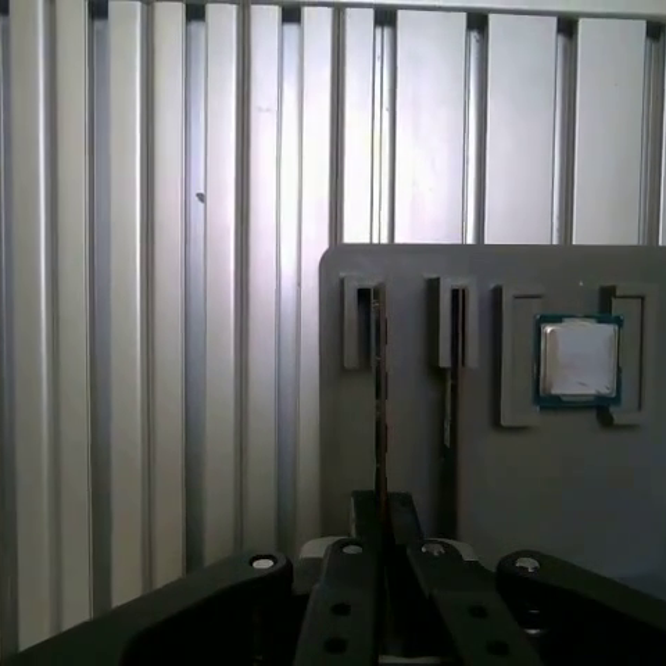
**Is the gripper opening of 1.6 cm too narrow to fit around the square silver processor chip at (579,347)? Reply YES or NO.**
YES.

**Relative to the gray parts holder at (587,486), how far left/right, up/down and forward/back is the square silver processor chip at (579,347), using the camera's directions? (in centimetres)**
Left 1.1 cm, up 6.0 cm, back 1.5 cm.

